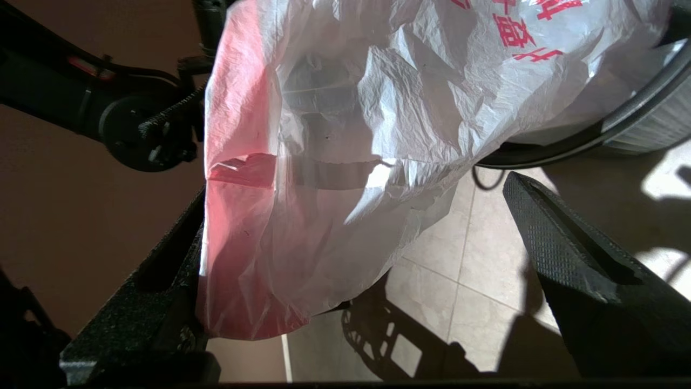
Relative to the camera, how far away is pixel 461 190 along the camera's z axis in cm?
60.7

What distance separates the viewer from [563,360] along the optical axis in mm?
468

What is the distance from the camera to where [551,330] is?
1.561 ft
